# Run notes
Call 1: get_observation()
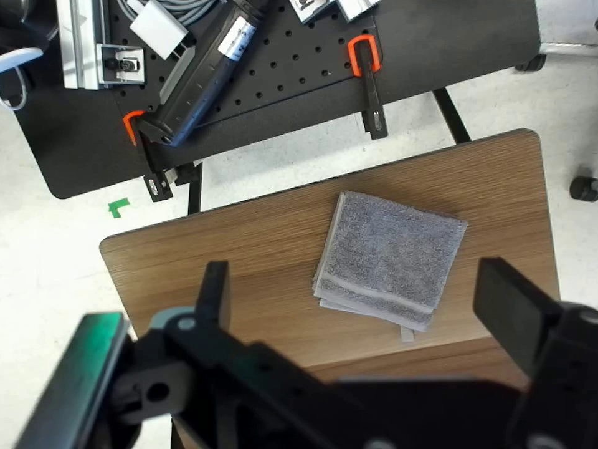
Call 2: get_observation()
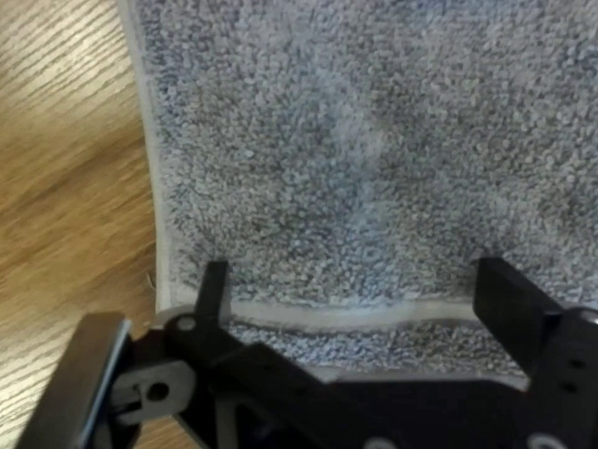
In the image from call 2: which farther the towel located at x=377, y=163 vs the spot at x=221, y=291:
the towel located at x=377, y=163
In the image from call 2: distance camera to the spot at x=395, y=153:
16.6 cm
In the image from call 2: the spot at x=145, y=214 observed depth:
19.5 cm
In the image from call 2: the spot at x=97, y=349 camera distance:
10.1 cm
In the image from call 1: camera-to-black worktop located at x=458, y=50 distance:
50.6 cm
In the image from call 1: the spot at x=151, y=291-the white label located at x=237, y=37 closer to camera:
the white label located at x=237, y=37
